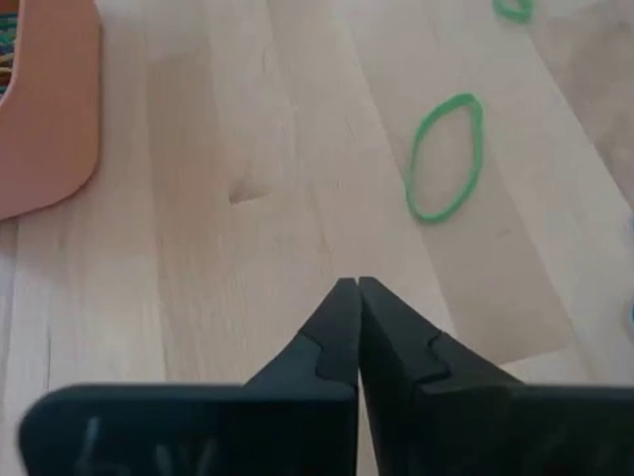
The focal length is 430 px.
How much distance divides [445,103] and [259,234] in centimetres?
12.4

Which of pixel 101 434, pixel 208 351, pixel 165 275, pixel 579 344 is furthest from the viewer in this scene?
pixel 165 275

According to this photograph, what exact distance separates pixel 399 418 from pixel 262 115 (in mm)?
220

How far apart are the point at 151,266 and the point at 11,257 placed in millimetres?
98

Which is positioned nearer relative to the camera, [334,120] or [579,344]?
[579,344]

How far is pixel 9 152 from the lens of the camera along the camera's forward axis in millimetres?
210

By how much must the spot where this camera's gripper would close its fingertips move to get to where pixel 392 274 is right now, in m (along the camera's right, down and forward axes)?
(0.027, -0.001, 0.097)

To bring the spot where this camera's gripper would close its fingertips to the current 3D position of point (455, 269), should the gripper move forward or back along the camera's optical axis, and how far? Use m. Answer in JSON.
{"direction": "forward", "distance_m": 0.092}

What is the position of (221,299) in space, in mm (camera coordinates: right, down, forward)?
(-49, 31, 219)

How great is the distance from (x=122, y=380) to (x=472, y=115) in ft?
0.74

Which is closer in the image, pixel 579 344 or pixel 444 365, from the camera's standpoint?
pixel 444 365

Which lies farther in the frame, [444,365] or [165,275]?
[165,275]

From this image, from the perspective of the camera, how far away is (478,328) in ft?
0.62

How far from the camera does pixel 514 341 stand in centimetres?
18.4

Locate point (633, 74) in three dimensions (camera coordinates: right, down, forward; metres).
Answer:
(0.162, -0.084, 0.221)

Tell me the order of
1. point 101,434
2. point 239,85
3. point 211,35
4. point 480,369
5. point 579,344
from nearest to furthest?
point 101,434 → point 480,369 → point 579,344 → point 239,85 → point 211,35

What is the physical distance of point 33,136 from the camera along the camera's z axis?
0.21 meters

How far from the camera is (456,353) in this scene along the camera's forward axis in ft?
0.23

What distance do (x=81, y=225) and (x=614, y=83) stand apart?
30.5 cm

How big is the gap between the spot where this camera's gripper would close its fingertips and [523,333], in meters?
0.11

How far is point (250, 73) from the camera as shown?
275 millimetres

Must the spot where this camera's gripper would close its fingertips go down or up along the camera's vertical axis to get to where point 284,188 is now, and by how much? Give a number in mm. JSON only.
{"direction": "up", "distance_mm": 46}

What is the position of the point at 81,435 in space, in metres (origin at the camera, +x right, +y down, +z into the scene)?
(-0.019, 0.016, 0.035)

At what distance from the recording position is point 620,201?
19.8 centimetres

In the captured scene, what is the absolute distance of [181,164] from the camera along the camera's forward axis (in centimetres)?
25.8

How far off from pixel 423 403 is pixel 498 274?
0.15 m

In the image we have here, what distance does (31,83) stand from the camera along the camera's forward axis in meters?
0.21
